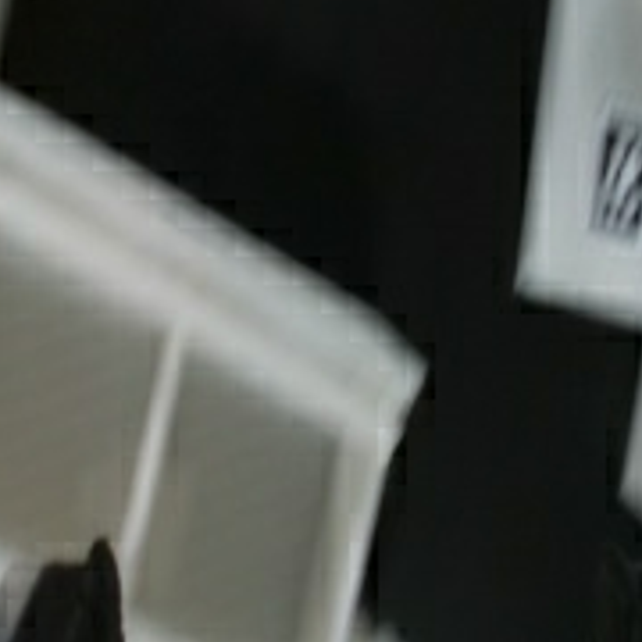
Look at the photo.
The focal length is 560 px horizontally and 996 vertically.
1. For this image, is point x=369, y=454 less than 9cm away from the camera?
No
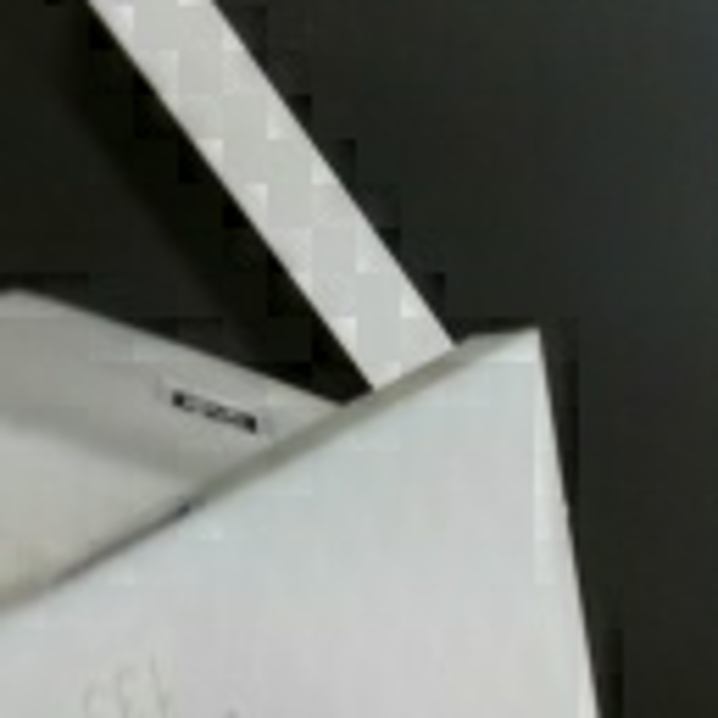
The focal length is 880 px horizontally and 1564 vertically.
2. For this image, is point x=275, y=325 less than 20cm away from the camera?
No
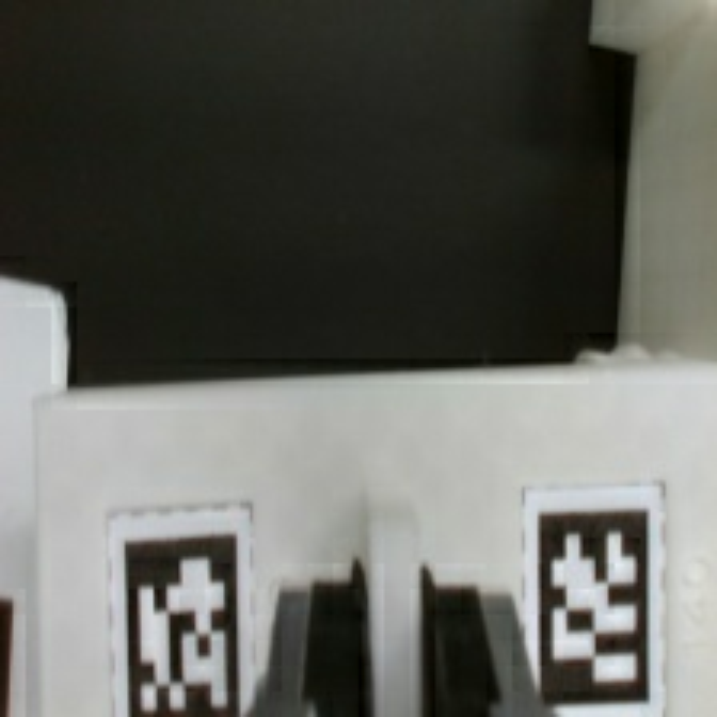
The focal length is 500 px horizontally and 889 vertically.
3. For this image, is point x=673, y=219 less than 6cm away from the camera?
No
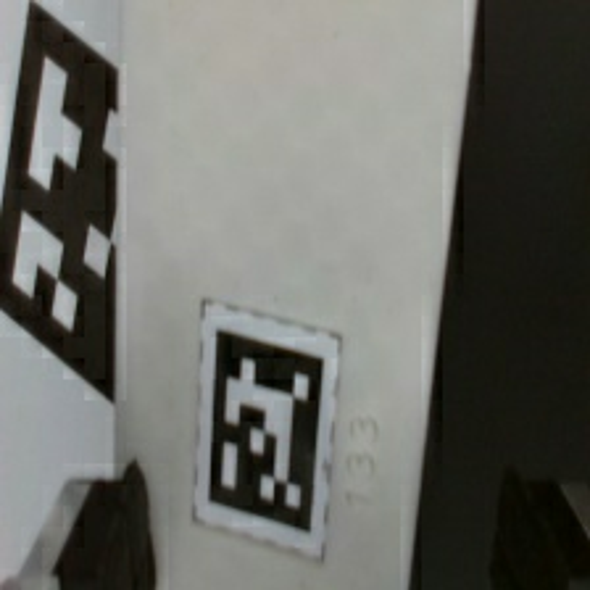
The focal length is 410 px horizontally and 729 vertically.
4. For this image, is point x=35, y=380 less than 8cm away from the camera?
No
